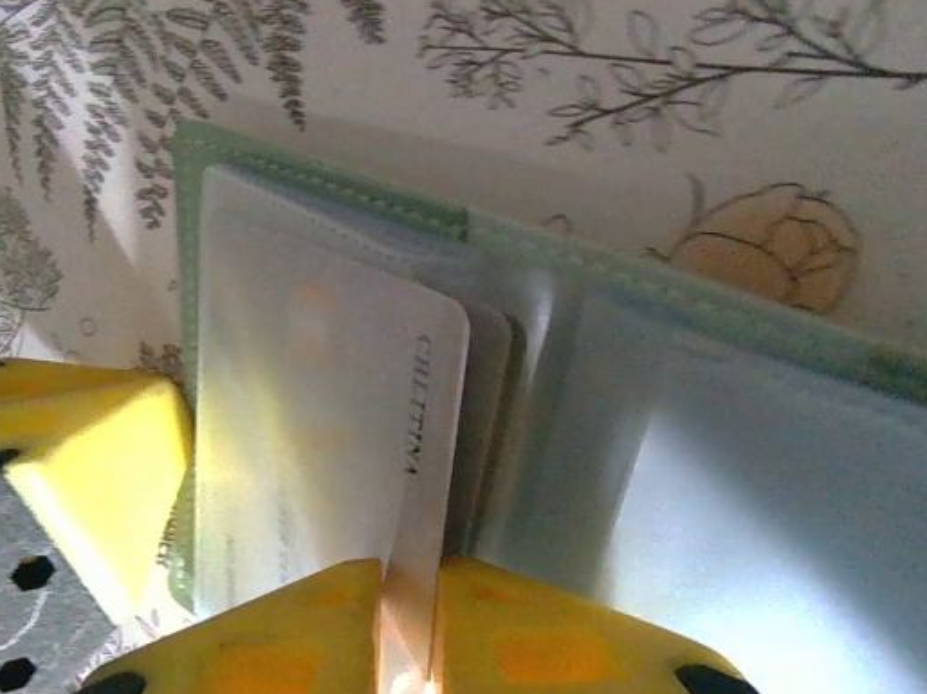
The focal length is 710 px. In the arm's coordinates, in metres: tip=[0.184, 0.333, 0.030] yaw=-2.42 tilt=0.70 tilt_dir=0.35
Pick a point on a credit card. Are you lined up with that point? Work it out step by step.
Credit card: pixel (330, 417)
Going straight down, the gripper lands at: (407, 593)
Offset right in the picture ≈ -0.017 m
Offset up in the picture ≈ 0.020 m
Picture right, in the arm's axes = (cos(yaw), sin(yaw)) = (cos(-2.42), sin(-2.42)) = (-0.751, -0.661)
Picture up, in the arm's axes = (-sin(yaw), cos(yaw)) = (0.661, -0.751)
Move = offset right × picture right + offset up × picture up = -0.017 × (-0.751, -0.661) + 0.020 × (0.661, -0.751) = (0.026, -0.004) m
Goal = tip + move = (0.184, 0.333) + (0.026, -0.004) = (0.210, 0.329) m
Length of the move = √(0.026² + (-0.004)²) = 0.026 m
Lined up (within 0.02 m)? 0.026 ≥ 0.02, so no
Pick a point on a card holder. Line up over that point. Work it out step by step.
Card holder: pixel (289, 164)
Going straight down, the gripper lands at: (407, 593)
Offset right in the picture ≈ -0.034 m
Offset up in the picture ≈ 0.057 m
Picture right, in the arm's axes = (cos(yaw), sin(yaw)) = (cos(-2.42), sin(-2.42)) = (-0.751, -0.661)
Picture up, in the arm's axes = (-sin(yaw), cos(yaw)) = (0.661, -0.751)
Move = offset right × picture right + offset up × picture up = -0.034 × (-0.751, -0.661) + 0.057 × (0.661, -0.751) = (0.063, -0.020) m
Goal = tip + move = (0.184, 0.333) + (0.063, -0.020) = (0.247, 0.313) m
Length of the move = √(0.063² + (-0.020)²) = 0.066 m
Lined up already (within 0.02 m)? 0.066 ≥ 0.02, so no
